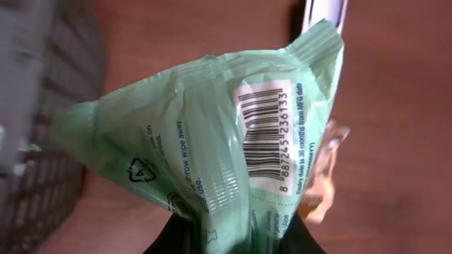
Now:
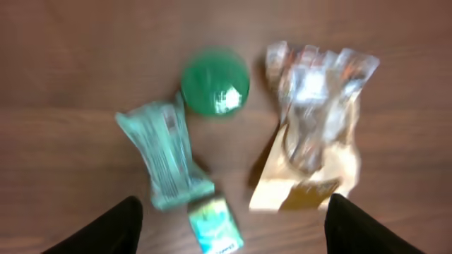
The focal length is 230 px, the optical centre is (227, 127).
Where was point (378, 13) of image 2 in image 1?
[349, 104]
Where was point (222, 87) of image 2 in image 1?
hidden
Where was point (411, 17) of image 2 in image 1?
[367, 109]
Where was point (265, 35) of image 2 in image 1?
hidden
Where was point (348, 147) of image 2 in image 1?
[326, 179]
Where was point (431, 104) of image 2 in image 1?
[377, 162]
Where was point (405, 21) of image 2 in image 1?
[364, 111]
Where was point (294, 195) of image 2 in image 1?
hidden
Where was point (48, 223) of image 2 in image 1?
[130, 193]
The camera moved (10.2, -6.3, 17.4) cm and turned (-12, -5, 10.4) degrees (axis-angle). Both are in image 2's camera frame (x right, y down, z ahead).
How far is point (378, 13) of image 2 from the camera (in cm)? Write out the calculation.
Match in image 1: (349, 104)
Lens distortion: small
Corrected for the turn = (349, 104) rotated by (12, 5, -10.4) degrees = (372, 24)
Shift in y = 24 - 13 = 11 px
Pixels from centre = 24 - 127 = -103 px
Depth = (focal length · move down - pixels from centre · move ahead) / shift = (230 · (-6.3) - (-103) · 17.4) / 11 = (-1449 - (-1792.2)) / 11 = 343.2 / 11 = 31.2 cm
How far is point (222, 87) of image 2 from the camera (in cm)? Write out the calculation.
Match in image 1: hidden, so can't triangulate
Depth ≈ 21.3 cm
